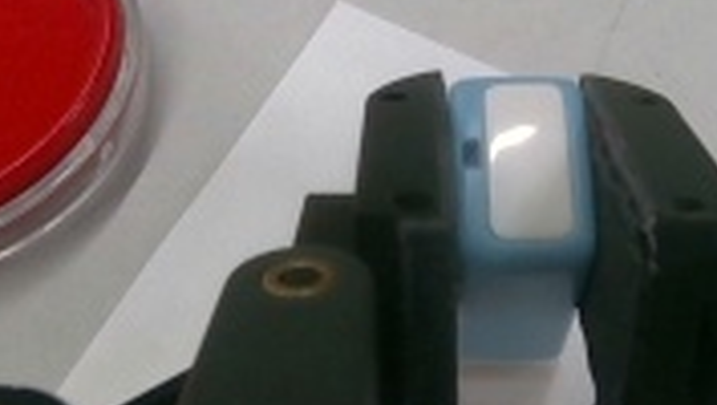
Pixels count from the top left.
What is the distance between the camera and the surface at (605, 354)?
0.093 metres

For the log: distance between the surface at (143, 358) and the surface at (605, 354)?
0.079 metres

Assess if the surface at (143, 358) is at a larger distance from the camera than the surface at (451, 301).
Yes

